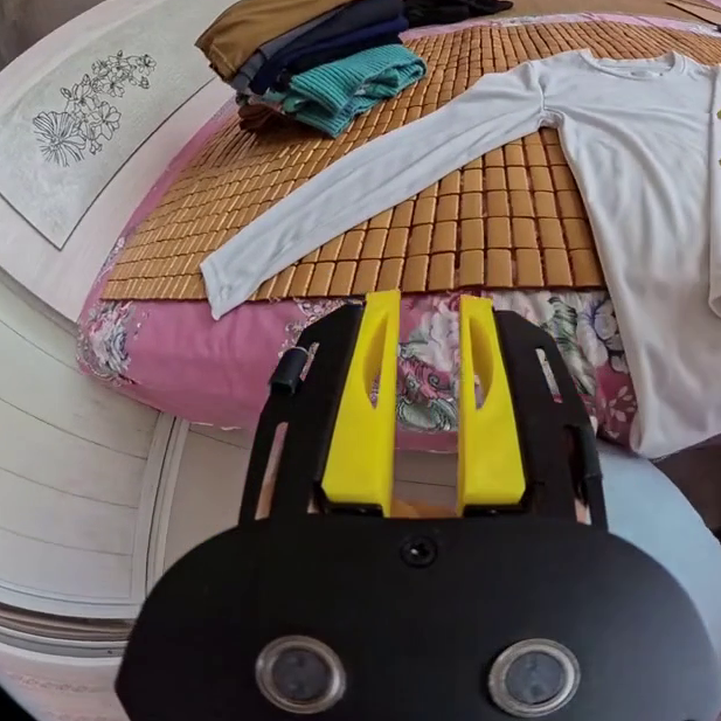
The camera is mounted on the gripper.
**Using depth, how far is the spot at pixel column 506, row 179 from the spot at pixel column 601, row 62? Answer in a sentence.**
Taking depth into account, the spot at pixel column 506, row 179 and the spot at pixel column 601, row 62 are 44.5 cm apart.

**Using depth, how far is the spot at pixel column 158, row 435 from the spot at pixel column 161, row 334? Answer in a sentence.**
Taking depth into account, the spot at pixel column 158, row 435 and the spot at pixel column 161, row 334 are 95.1 cm apart.

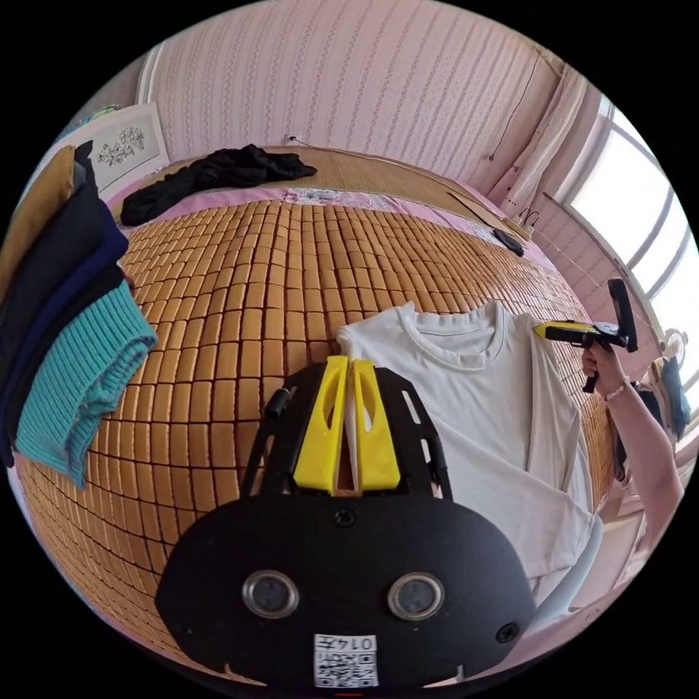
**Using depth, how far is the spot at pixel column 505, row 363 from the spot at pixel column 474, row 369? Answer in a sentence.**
Taking depth into account, the spot at pixel column 505, row 363 and the spot at pixel column 474, row 369 are 8.8 cm apart.

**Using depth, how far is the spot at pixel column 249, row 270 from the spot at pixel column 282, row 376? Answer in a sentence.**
Taking depth into account, the spot at pixel column 249, row 270 and the spot at pixel column 282, row 376 are 17.1 cm apart.

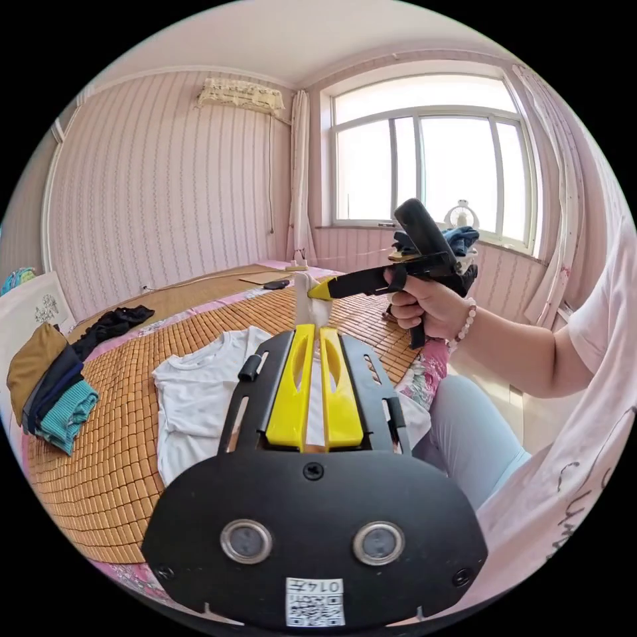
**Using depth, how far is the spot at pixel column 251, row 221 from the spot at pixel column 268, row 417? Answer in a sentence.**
Taking depth into account, the spot at pixel column 251, row 221 and the spot at pixel column 268, row 417 are 241.1 cm apart.

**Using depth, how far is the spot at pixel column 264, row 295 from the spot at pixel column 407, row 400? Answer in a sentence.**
Taking depth into account, the spot at pixel column 264, row 295 and the spot at pixel column 407, row 400 are 94.0 cm apart.

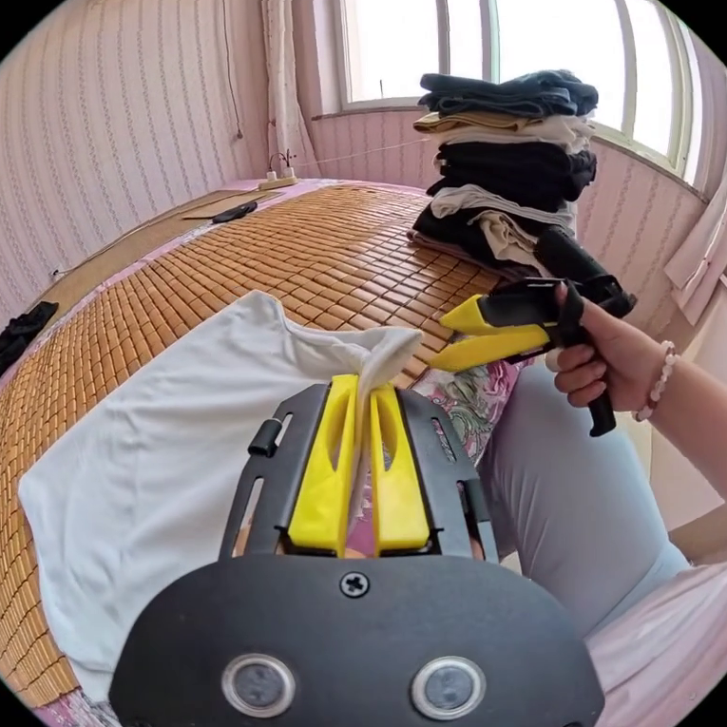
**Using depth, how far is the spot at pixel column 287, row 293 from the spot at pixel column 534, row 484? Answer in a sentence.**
Taking depth into account, the spot at pixel column 287, row 293 and the spot at pixel column 534, row 484 are 46.3 cm apart.

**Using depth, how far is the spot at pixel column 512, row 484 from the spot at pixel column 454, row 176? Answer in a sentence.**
Taking depth into account, the spot at pixel column 512, row 484 and the spot at pixel column 454, row 176 are 53.3 cm apart.

